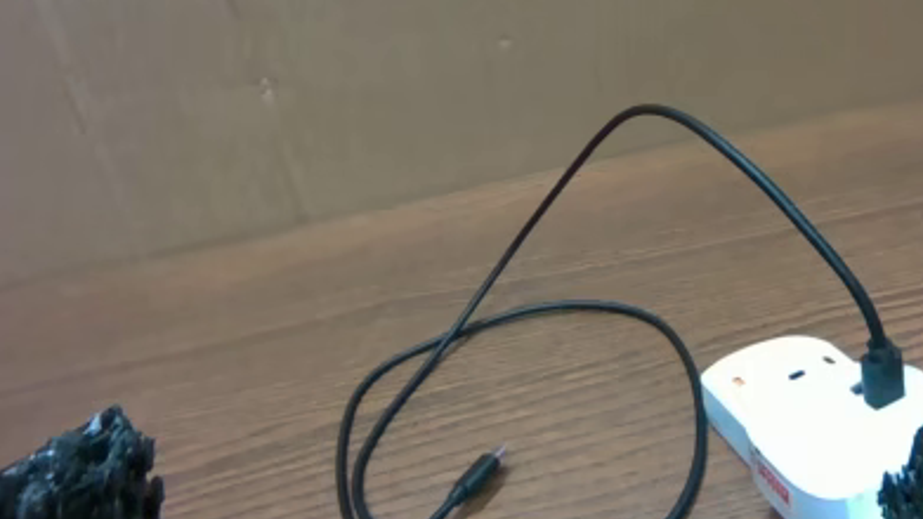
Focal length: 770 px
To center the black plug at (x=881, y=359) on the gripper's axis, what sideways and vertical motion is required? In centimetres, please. It's 11.4 cm right and 8.9 cm down in the gripper's frame.
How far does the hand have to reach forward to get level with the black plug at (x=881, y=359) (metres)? Looks like 0.135 m.
